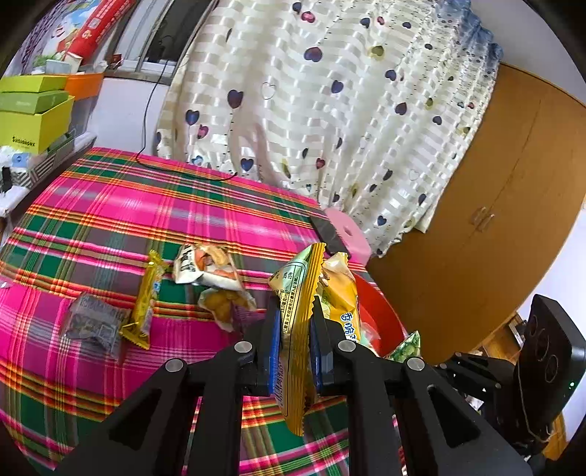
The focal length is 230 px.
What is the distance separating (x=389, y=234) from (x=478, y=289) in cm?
52.9

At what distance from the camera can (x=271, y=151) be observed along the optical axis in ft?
2.157

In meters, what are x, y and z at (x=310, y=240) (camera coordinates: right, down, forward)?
(0.045, -0.014, 0.545)

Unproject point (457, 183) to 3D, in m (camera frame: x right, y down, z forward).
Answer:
(0.816, -0.307, 0.851)

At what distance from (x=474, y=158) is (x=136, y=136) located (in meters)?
1.416

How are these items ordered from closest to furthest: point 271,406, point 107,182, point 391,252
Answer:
point 271,406
point 107,182
point 391,252

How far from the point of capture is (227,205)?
1.614 ft

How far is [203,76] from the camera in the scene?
0.450 m

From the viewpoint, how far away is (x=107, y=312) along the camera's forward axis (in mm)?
164

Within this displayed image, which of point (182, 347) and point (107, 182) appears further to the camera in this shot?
point (107, 182)

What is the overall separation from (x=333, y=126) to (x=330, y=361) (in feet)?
2.641

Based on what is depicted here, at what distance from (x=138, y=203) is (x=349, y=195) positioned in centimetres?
81.1

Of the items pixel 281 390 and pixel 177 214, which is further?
pixel 177 214

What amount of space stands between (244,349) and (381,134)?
0.932 m

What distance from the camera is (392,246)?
3.776ft

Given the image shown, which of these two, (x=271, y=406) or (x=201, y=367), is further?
(x=271, y=406)

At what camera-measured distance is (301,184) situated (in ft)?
2.725

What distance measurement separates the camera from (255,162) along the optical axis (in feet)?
2.321

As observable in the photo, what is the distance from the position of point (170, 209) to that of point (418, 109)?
0.922m

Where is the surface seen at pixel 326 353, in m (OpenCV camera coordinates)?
(0.013, 0.039, 0.075)

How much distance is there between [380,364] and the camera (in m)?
0.065

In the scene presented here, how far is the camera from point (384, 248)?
110.9 centimetres

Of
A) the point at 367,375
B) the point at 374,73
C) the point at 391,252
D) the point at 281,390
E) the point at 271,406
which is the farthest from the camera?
the point at 391,252
